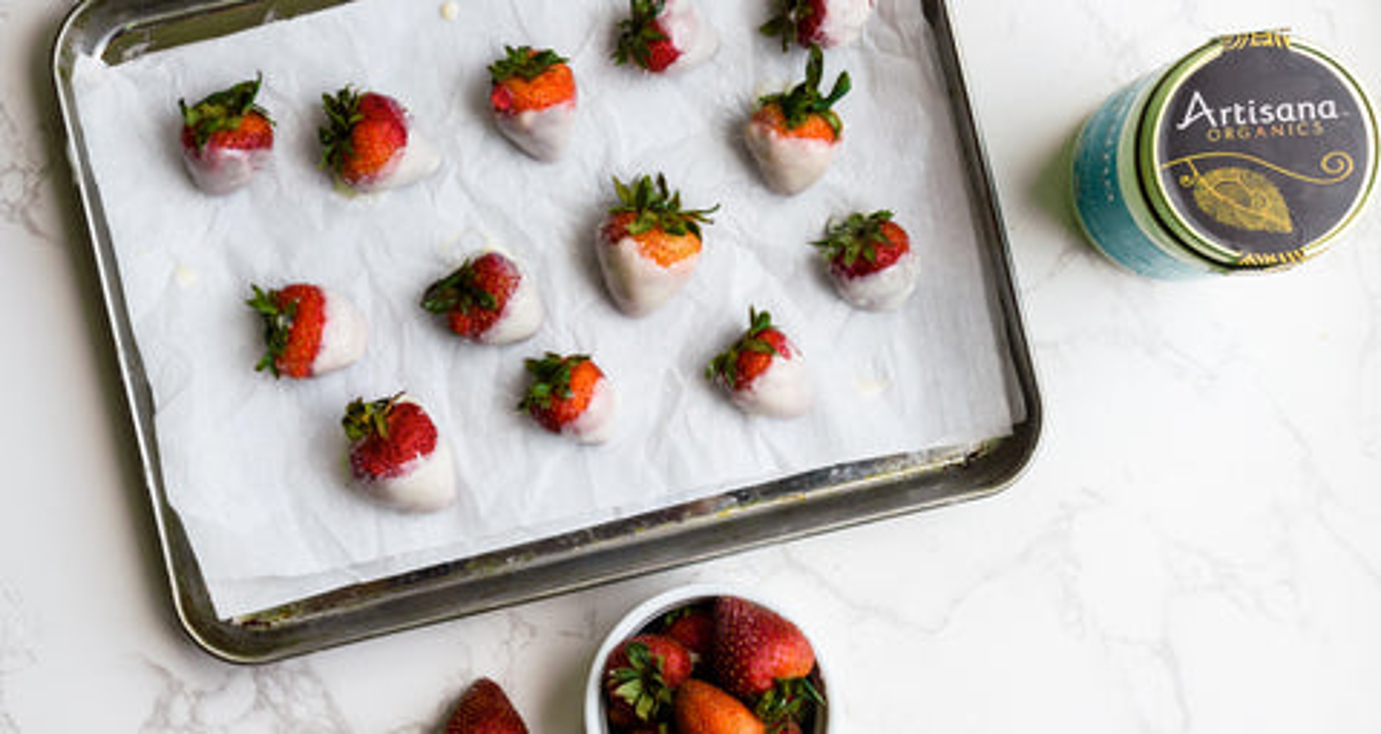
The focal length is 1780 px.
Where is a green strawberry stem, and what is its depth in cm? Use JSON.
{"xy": [657, 208], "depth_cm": 58.0}
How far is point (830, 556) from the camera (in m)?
0.610
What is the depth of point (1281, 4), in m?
0.622
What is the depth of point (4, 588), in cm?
61.2
